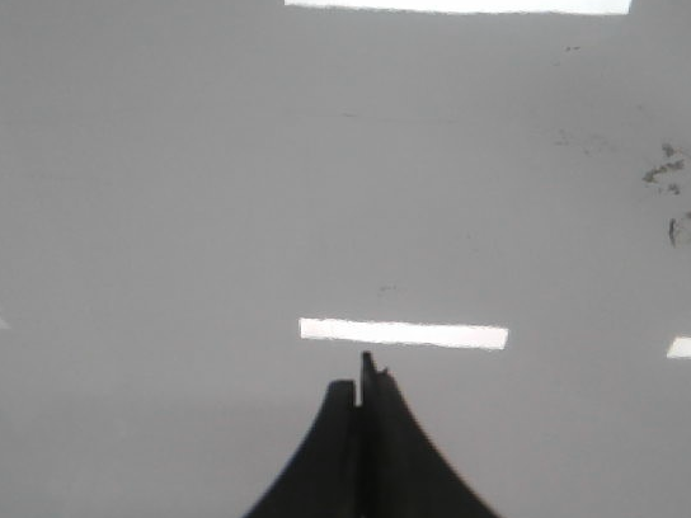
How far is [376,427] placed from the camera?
93 mm

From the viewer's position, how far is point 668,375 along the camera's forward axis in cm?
33.1

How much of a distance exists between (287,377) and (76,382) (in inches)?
4.30

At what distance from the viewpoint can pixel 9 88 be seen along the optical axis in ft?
1.191

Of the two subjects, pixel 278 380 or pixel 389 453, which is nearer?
pixel 389 453

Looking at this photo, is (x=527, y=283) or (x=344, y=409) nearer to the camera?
(x=344, y=409)

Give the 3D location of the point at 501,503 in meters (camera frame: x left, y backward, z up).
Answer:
(-0.079, -0.320, -0.124)

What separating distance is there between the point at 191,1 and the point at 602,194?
0.863 feet

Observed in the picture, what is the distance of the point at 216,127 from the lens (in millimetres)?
358

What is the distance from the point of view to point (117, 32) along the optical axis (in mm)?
369

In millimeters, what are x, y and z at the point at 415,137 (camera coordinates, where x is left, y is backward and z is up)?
(-40, -356, 69)

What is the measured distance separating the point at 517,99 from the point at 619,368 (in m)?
0.159

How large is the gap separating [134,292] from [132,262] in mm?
17

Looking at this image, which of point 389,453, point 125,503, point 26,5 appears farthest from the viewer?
point 26,5

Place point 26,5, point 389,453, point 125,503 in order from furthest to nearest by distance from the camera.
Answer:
point 26,5
point 125,503
point 389,453

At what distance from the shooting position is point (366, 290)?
341 mm

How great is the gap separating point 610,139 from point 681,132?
0.041 metres

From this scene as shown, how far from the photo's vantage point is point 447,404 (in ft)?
1.076

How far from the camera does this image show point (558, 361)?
0.333 m

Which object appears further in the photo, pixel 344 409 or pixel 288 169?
pixel 288 169

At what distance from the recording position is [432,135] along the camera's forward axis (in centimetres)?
35.7

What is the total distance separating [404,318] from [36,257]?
203mm

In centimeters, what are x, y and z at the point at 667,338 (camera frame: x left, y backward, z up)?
(-17.2, -33.5, -4.2)
